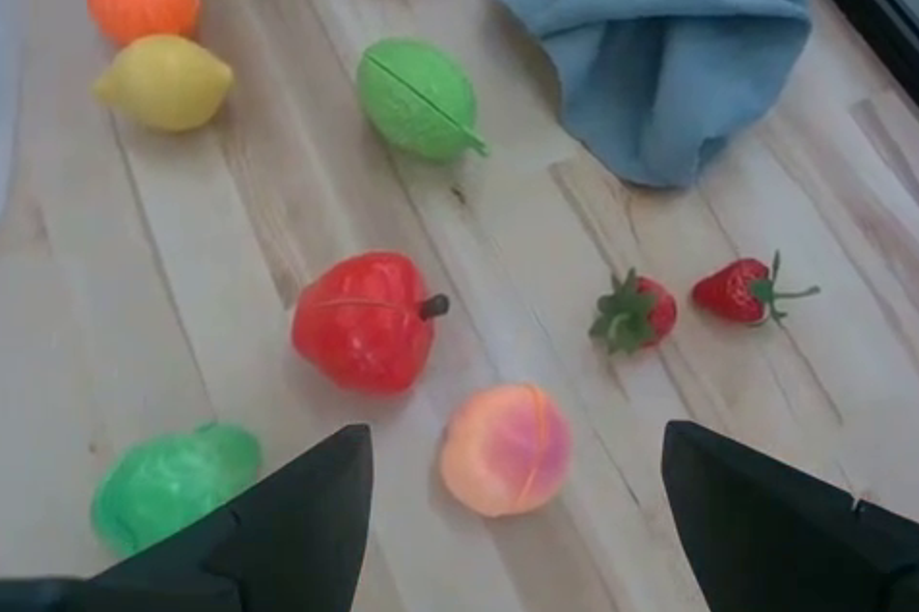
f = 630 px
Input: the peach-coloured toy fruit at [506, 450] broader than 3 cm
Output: yes
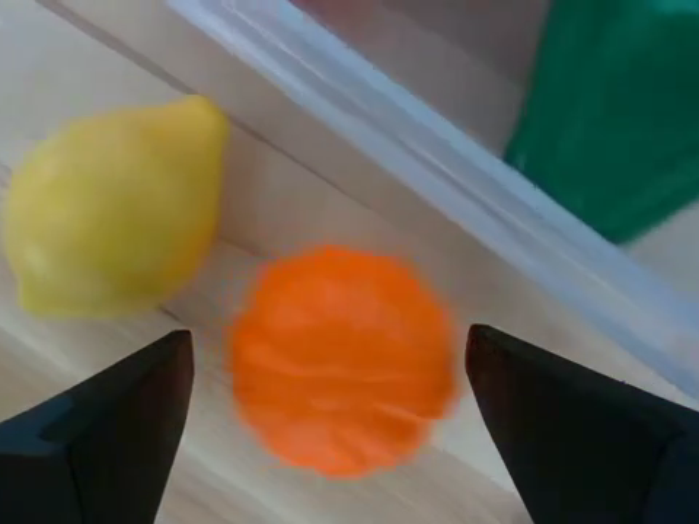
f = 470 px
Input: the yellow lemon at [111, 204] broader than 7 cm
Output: no
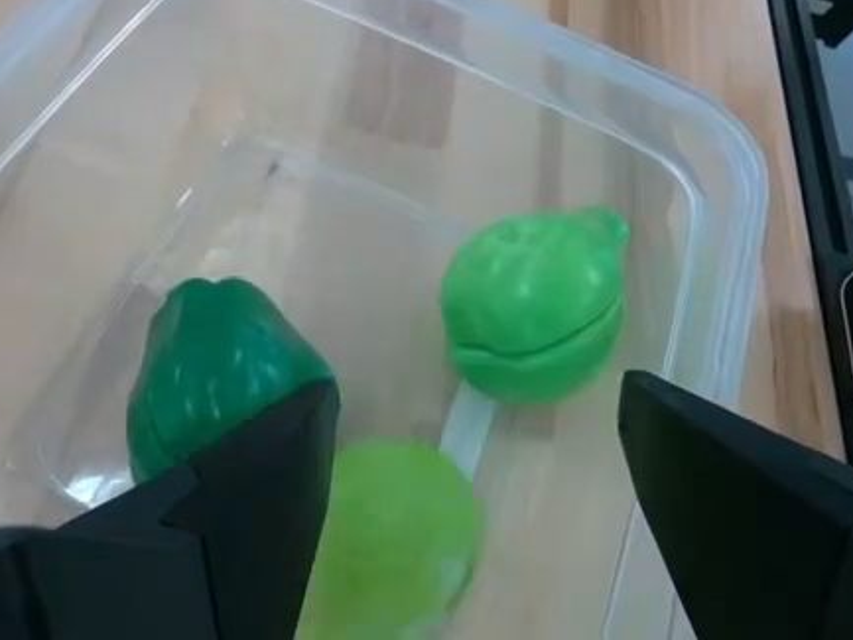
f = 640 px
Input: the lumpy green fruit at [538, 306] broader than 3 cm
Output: yes
